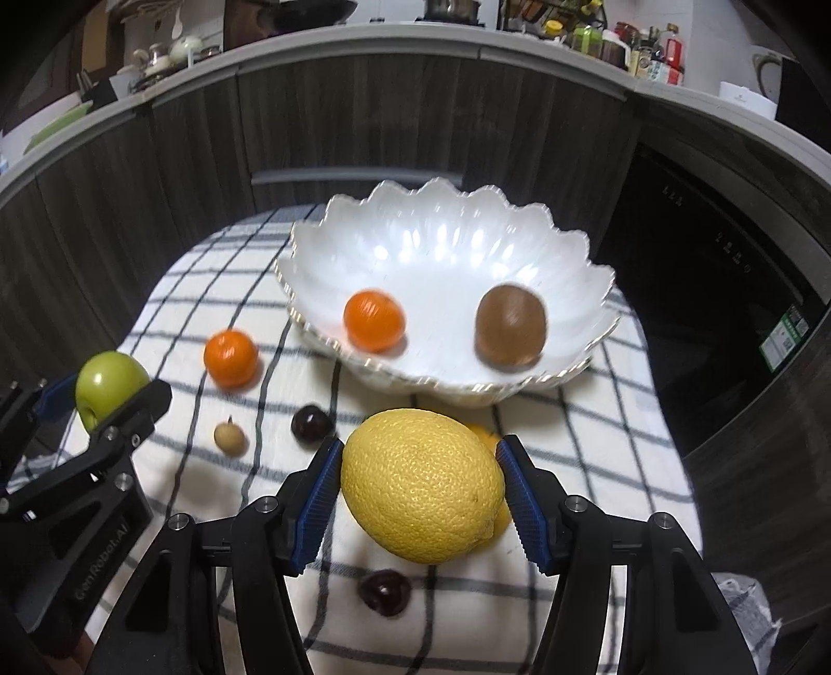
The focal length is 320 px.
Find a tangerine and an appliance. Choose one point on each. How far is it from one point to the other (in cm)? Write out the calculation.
Tangerine: at (373, 317), depth ≈ 22.6 cm
Appliance: at (682, 233), depth ≈ 40.8 cm
Gap across the image ≈ 55.6 cm
Depth gap = 40.8 − 22.6 = 18.2 cm
Distance = √(gap across the image² + depth gap²) = √(55.6² + 18.2²) = 58.5 cm
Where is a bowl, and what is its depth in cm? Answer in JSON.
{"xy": [434, 247], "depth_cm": 34.6}
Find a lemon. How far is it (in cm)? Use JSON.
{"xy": [419, 484], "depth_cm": 8.6}
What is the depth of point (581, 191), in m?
0.671
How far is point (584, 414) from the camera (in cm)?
23.2
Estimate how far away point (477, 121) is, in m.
0.584
